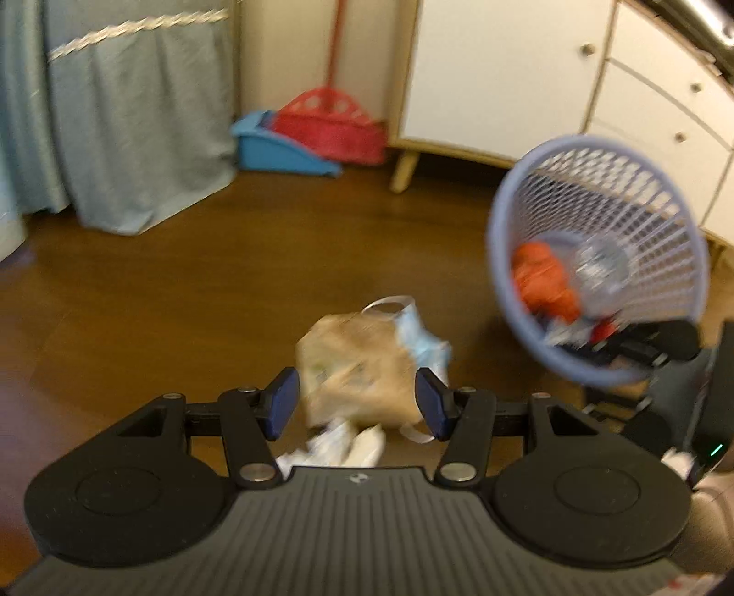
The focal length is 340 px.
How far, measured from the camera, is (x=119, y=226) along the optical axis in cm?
48.6

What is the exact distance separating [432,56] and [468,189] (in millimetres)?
330

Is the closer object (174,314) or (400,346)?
(400,346)

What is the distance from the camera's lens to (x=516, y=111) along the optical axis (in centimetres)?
52.3

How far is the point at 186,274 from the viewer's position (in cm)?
43.7

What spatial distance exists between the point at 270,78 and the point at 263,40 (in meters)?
0.109

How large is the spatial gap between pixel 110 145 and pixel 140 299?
0.892ft

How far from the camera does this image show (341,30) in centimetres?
59.3

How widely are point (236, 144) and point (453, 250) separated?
0.481 m

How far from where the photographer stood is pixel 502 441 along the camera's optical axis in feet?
1.009

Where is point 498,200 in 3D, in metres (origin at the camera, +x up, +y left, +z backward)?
(0.081, -0.121, -0.286)

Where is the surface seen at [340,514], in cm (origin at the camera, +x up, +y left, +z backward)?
(-3.8, 0.4, -5.0)

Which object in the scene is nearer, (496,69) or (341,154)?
(496,69)

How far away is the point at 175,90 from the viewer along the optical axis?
442 mm

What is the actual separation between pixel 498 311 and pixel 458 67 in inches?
16.14

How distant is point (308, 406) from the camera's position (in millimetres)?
292

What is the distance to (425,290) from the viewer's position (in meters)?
0.468

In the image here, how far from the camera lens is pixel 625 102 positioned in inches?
18.32

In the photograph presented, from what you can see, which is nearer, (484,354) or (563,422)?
(563,422)

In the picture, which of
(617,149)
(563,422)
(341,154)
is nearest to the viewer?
(563,422)

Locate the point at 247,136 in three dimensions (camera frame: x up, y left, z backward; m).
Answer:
(0.316, 0.239, -0.628)

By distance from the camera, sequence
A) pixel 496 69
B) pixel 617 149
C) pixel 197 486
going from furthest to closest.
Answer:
1. pixel 496 69
2. pixel 617 149
3. pixel 197 486

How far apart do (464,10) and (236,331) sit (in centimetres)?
59.6
